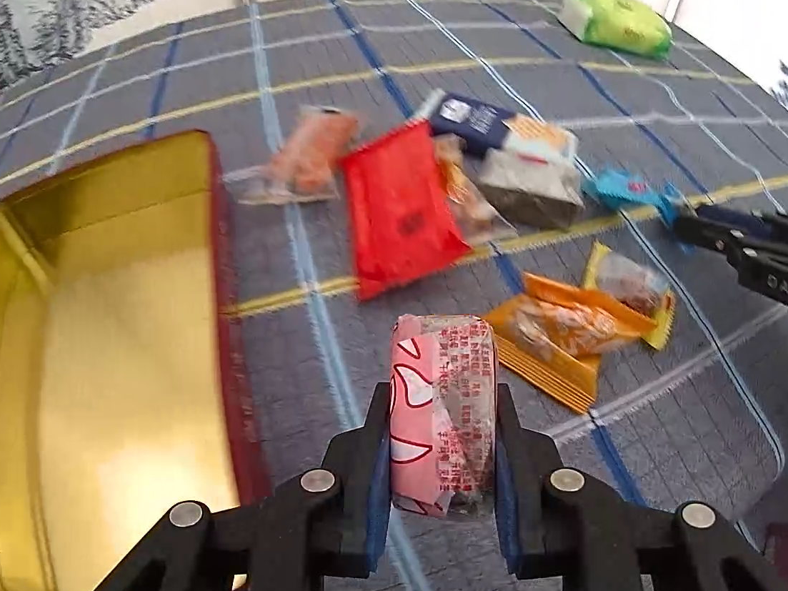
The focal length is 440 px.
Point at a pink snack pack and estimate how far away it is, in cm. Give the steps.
Position in the image: (444, 361)
Opposite edges: (390, 415), (494, 417)
Apparent span = sqrt((494 - 390)^2 + (417 - 415)^2) = 104 px
Real span: about 2.5 cm
Depth = focal length * real span / apparent span = 440 * 2.5 / 104 = 10.6 cm
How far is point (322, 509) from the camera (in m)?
0.072
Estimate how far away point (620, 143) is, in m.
0.341
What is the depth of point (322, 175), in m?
0.243
